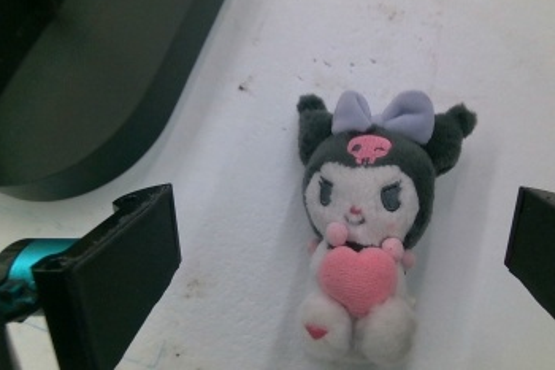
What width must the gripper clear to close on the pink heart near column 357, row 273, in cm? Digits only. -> 2.7
